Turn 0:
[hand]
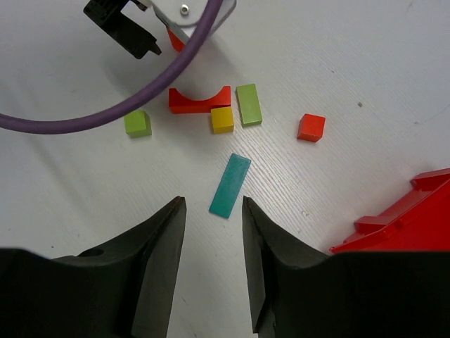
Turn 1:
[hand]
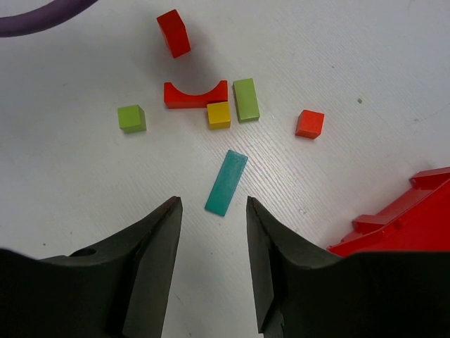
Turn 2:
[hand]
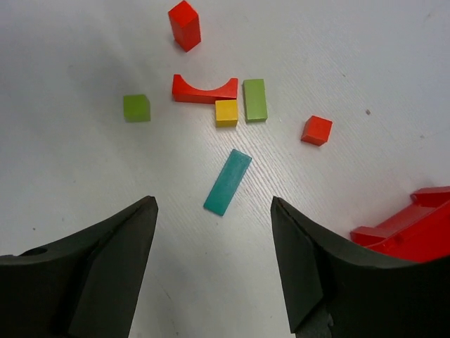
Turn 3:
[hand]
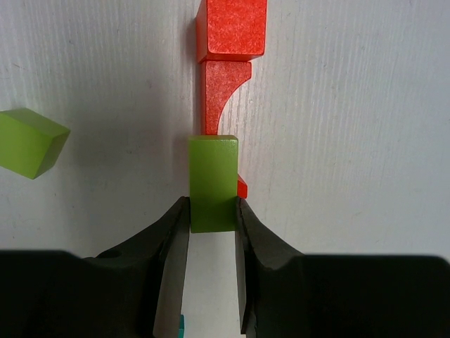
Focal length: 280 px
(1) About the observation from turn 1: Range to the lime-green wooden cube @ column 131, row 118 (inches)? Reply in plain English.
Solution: Somewhere near 12.6 inches.
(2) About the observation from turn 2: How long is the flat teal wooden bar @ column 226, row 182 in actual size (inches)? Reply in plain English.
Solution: Best guess, 3.0 inches.
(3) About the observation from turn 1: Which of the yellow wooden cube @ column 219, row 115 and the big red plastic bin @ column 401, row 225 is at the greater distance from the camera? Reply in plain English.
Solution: Probably the yellow wooden cube.
